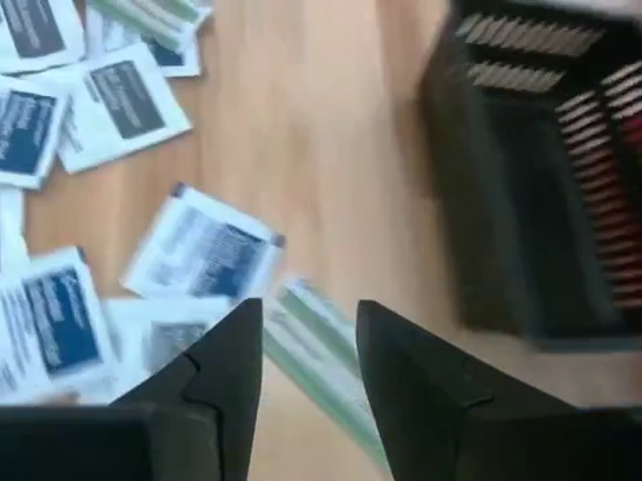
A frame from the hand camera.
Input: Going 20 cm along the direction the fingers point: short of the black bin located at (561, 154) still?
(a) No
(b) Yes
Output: (a) No
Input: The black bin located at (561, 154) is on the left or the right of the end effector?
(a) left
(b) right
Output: (b) right
